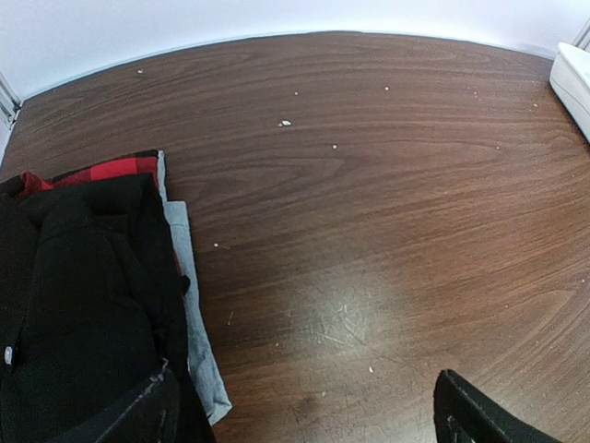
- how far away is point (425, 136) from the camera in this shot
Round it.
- 31 cm
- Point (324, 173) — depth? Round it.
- 28 cm
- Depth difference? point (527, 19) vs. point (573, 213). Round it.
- 12 cm
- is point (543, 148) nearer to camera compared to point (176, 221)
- no
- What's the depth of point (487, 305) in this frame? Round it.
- 24 cm
